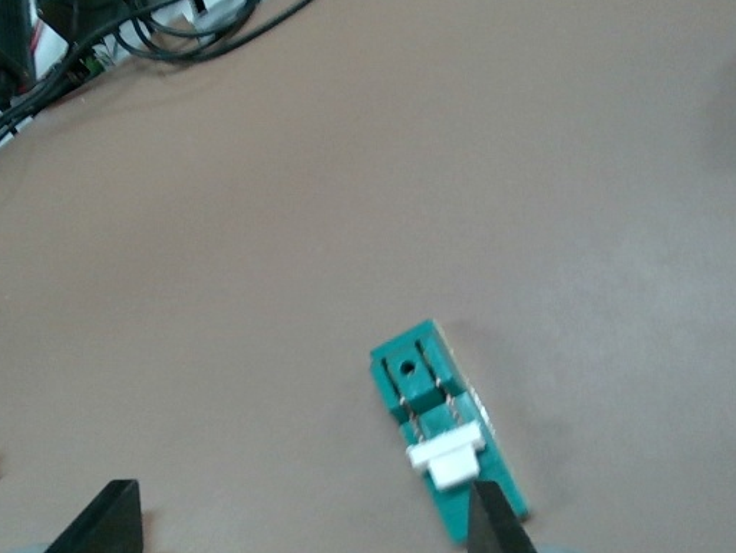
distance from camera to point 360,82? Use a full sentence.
The distance between the lens and point 360,82 is 0.448 metres.
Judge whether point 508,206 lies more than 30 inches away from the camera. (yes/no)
no
